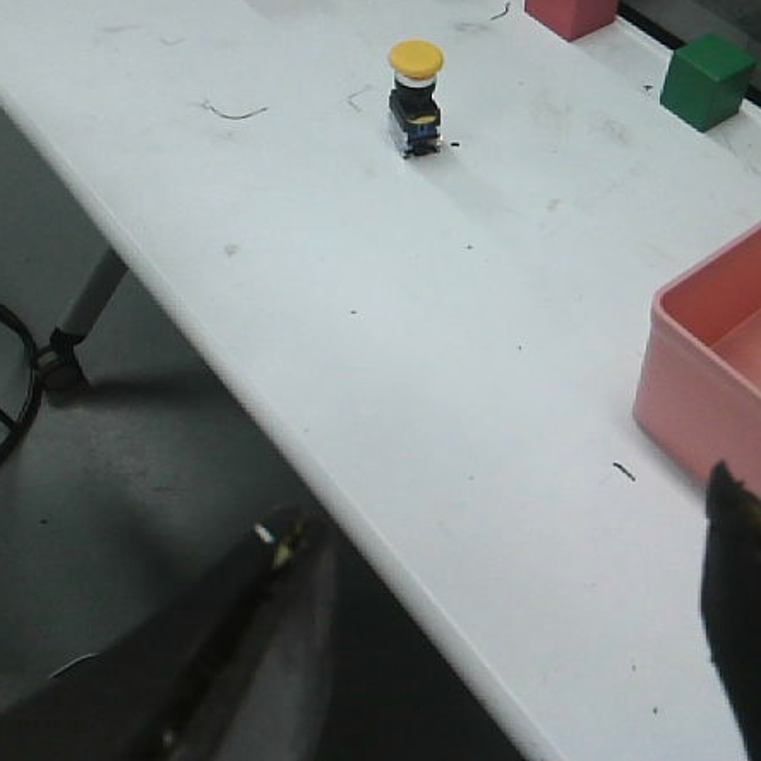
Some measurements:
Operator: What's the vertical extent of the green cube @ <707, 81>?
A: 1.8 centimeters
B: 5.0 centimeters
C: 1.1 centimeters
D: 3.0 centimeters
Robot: B
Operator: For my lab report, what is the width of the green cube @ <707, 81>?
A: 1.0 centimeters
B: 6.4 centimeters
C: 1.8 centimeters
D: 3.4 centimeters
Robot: B
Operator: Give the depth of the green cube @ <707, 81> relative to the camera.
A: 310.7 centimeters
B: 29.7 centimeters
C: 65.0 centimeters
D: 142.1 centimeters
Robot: C
